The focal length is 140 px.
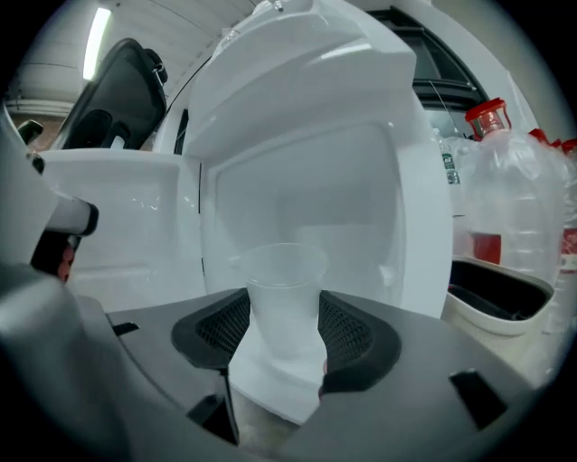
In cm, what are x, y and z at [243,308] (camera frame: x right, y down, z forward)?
(-3.1, 5.5, 8.6)

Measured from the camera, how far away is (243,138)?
0.144 meters

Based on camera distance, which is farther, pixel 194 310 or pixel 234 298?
pixel 234 298

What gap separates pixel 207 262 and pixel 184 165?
162 mm

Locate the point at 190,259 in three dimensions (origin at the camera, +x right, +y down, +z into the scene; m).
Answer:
(-0.156, 0.047, 0.187)

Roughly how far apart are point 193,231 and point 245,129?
0.165 metres

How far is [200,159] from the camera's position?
179 mm

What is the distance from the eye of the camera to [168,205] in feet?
0.546

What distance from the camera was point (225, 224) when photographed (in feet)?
0.683

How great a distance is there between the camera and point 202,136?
134mm

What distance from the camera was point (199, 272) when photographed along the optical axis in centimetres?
19.6

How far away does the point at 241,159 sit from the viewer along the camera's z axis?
6.80 inches

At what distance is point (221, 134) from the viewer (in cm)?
13.5

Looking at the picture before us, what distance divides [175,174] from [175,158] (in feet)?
0.081

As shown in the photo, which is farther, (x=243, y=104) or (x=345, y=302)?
(x=243, y=104)

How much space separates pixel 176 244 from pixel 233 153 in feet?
0.531

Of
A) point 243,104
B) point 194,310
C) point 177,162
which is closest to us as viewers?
point 194,310
